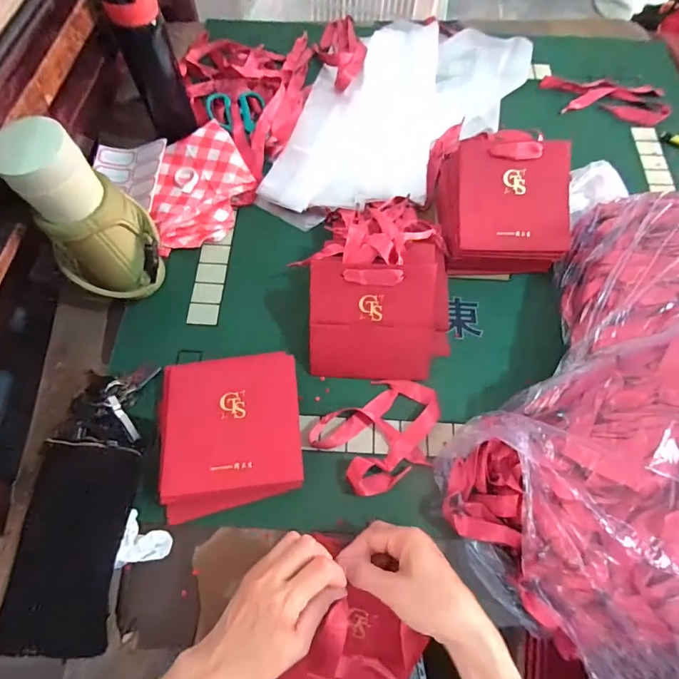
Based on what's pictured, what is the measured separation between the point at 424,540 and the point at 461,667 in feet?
0.300

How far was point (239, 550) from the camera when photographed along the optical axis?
0.456 meters

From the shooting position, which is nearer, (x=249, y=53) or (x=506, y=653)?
(x=506, y=653)

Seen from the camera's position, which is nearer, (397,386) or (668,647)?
(668,647)

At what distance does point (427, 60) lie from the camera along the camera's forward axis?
0.751 m

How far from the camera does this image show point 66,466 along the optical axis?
443mm

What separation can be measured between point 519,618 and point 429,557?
6.31 inches

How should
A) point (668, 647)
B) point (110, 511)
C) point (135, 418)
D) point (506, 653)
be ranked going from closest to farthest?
point (506, 653) < point (668, 647) < point (110, 511) < point (135, 418)

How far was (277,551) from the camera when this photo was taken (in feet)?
1.180

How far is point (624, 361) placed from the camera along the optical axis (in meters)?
0.445

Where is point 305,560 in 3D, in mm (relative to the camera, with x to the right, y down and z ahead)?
(-27, 176, 347)

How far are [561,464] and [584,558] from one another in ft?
0.247

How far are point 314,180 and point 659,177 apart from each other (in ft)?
1.752

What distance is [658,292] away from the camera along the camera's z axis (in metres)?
0.447

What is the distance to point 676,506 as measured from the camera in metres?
0.374

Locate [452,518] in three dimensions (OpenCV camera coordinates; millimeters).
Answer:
(115, 182, 443)

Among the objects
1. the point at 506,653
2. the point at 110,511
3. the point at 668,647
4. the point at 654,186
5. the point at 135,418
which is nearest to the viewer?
the point at 506,653

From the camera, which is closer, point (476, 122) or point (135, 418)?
point (135, 418)

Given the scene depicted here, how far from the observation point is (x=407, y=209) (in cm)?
58.8

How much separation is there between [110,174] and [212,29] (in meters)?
0.371

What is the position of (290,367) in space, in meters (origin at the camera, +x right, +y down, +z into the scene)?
(-0.056, 0.032, 0.498)

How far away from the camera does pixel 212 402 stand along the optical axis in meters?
0.473

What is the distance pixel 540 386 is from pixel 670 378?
0.377 ft
